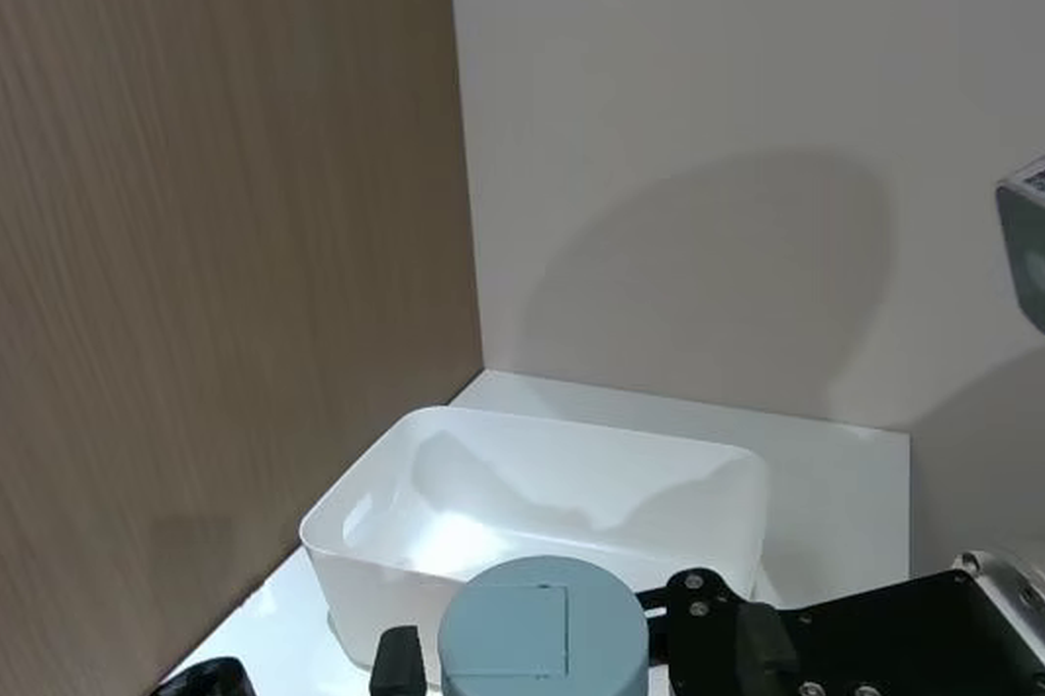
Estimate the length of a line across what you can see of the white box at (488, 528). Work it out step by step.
Real size ≈ 33.0 cm
Endpoints: (317, 576), (756, 454)
Apparent size = √((756 - 317)² + (576 - 454)²) = 456 px
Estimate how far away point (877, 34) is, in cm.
65.6
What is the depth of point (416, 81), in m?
0.749
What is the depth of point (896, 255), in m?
0.730
